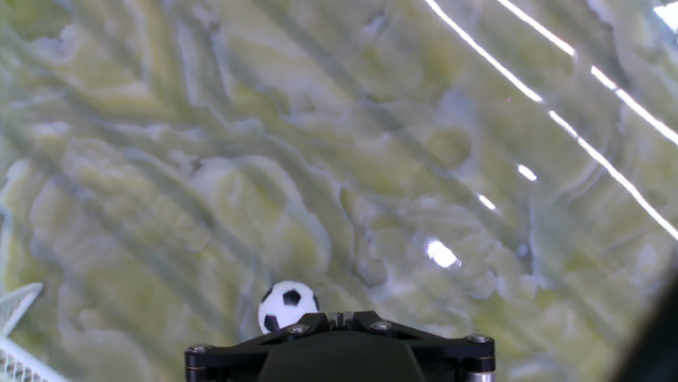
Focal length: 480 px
From the viewpoint of this photo, point x=39, y=133 is 11.2 inches away.
The depth at point x=4, y=232 is 11.3 inches.
The camera is separated from point x=652, y=293 by 12.1 inches.
The camera sees point x=279, y=62 at a depth of 11.3 inches.
distance from point x=279, y=62 to point x=183, y=81 is roughly 2.3 inches
Measured from the camera, point x=352, y=203 is 11.6 inches away.
